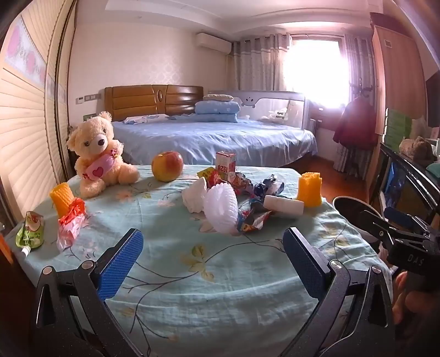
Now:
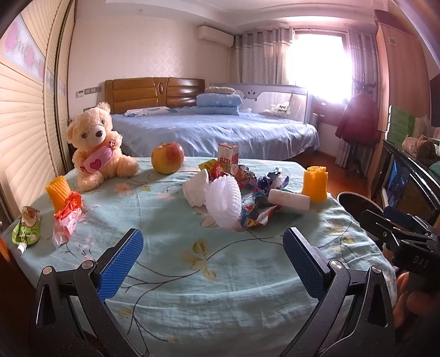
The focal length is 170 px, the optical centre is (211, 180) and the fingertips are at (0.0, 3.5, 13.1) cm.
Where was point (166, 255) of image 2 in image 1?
[166, 258]
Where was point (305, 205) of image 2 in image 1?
[299, 210]
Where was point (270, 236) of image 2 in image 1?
[265, 239]
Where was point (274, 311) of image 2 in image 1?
[268, 310]
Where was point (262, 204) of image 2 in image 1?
[258, 209]
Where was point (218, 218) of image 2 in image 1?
[216, 224]
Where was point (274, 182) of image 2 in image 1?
[270, 188]
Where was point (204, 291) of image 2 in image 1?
[202, 291]
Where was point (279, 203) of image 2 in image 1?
[274, 209]
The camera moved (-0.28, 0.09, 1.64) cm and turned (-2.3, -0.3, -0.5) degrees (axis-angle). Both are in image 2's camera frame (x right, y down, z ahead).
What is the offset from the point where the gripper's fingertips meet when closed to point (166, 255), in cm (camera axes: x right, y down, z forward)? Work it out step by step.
In image 1: (166, 258)
Lens distortion: too large to triangulate
Depth ≈ 21.6 cm
Right of the camera ≈ -6.4 cm
Down from the camera ≈ 10.5 cm
Offset = (right, down, depth) - fingertips = (-6.4, 10.5, 21.6) - (0.0, 3.5, 13.1) = (-6.4, 7.0, 8.5) cm
Is that point where the fingertips would close? no
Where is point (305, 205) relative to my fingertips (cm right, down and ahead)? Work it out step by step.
In image 1: (299, 210)
Lens distortion: too large to triangulate
Depth ≈ 26.9 cm
Right of the camera ≈ 16.8 cm
Down from the camera ≈ 4.6 cm
Offset = (right, down, depth) - fingertips = (16.8, 4.6, 26.9) - (0.0, 3.5, 13.1) = (16.8, 1.1, 13.8) cm
Is that point where the fingertips would close? no
